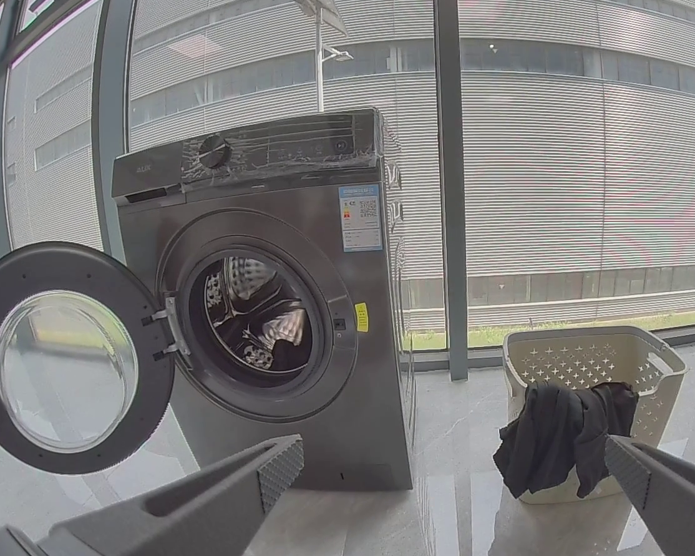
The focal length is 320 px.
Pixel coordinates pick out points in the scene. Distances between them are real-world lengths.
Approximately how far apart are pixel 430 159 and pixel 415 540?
3.698 feet

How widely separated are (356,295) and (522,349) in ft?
1.47

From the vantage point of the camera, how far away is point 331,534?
25.08 inches

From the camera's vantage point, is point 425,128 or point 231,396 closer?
point 231,396

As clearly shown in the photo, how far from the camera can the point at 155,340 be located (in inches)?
26.06

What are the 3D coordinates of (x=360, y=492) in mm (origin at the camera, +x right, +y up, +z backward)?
(5, -533, -736)

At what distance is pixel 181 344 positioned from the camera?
719mm

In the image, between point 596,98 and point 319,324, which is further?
point 596,98

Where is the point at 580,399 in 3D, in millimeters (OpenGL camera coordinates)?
(389, -218, -443)

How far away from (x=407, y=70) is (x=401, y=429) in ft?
3.67

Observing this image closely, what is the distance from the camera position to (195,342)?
0.71 m

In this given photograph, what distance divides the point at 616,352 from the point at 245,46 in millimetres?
1641

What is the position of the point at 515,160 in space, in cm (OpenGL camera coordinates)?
(57.6, 42.8, -100.2)

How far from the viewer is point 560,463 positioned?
0.43 m

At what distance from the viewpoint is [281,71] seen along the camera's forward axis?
112.8cm

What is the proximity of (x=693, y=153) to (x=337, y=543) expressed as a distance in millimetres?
1838

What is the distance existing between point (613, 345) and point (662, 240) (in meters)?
0.78

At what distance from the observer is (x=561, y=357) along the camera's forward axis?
0.68 metres

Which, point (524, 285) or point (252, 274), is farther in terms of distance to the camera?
point (524, 285)

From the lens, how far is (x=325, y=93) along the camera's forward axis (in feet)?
3.62

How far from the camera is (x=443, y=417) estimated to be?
3.171ft
